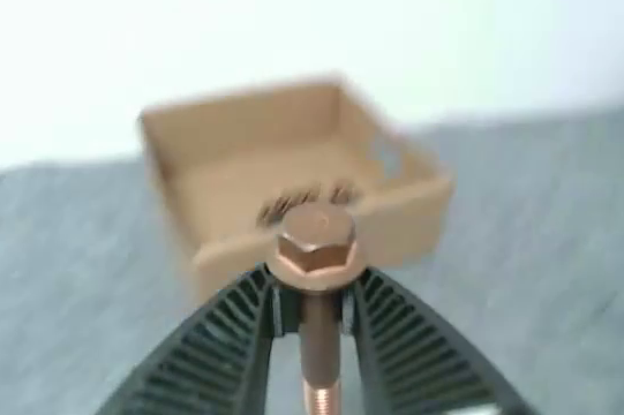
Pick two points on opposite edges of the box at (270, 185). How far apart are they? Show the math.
Actual span: about 22.8 cm
Opposite edges: (164, 205), (430, 156)
Apparent span = sqrt((430 - 164)^2 + (205 - 156)^2) = 270 px
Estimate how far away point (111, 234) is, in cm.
41.3
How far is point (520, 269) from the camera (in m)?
0.419
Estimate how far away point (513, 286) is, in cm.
40.3
